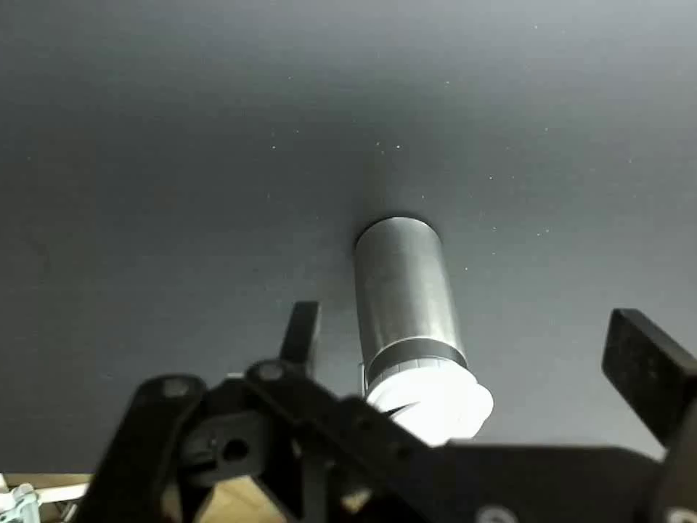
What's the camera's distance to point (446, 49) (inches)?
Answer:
18.7
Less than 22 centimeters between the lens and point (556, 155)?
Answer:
no
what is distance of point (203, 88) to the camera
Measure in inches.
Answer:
19.4
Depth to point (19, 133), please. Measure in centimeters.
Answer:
51.5
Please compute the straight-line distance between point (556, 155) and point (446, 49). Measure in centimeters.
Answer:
15.5
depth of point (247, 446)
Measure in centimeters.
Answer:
11.5
